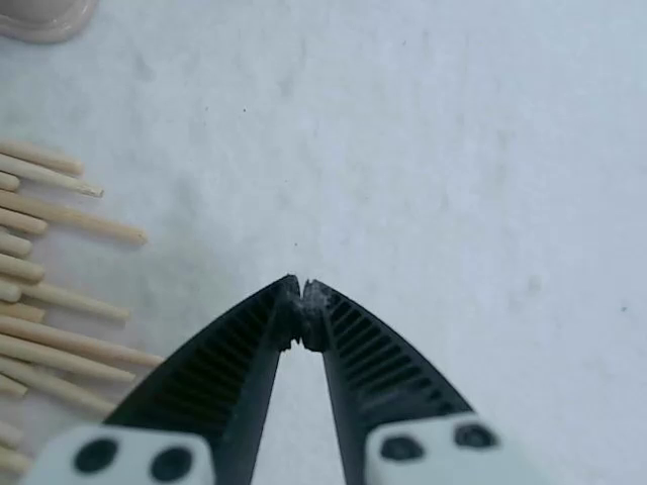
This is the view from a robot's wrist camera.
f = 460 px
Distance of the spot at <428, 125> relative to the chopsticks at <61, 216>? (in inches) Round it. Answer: 6 inches.
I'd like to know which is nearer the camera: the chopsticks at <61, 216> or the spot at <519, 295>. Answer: The chopsticks at <61, 216>.
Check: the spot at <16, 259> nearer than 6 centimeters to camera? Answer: No.
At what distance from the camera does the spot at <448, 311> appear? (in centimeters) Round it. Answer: 18 centimeters.
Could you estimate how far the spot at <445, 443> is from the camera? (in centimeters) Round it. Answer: 8 centimeters.
